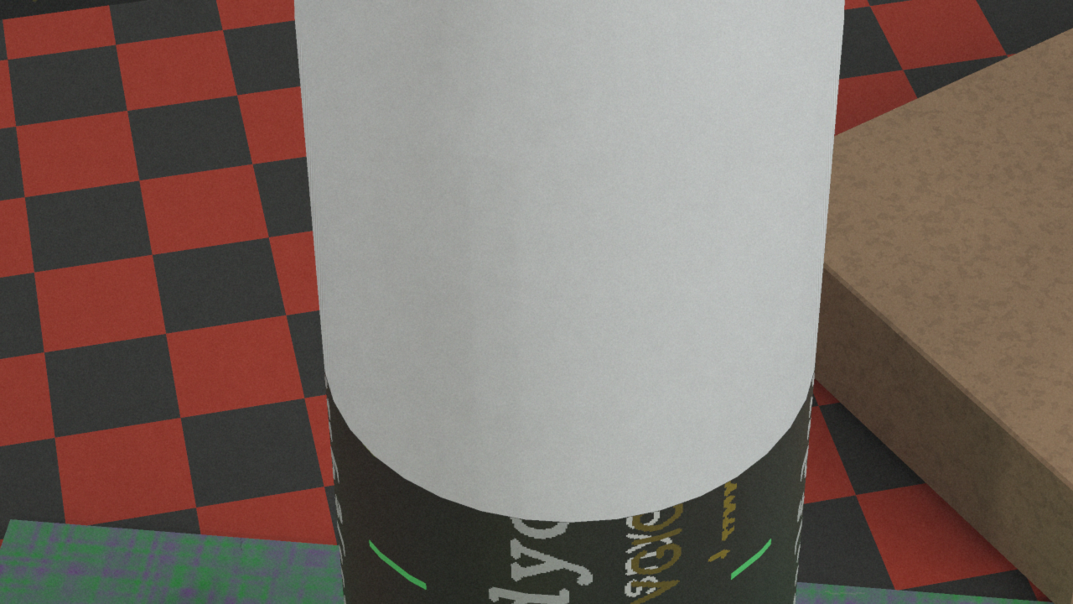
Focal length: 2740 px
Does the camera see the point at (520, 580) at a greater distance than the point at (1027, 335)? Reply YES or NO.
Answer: NO
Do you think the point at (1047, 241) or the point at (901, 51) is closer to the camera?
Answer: The point at (1047, 241) is nearer the lens.
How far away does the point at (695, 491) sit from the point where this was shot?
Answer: It's roughly 461 millimeters from the lens.
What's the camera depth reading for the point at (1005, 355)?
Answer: Looks like 652 millimeters.
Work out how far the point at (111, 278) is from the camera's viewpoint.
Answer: Maybe 738 millimeters.
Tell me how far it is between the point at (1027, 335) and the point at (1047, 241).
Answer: ~35 millimeters
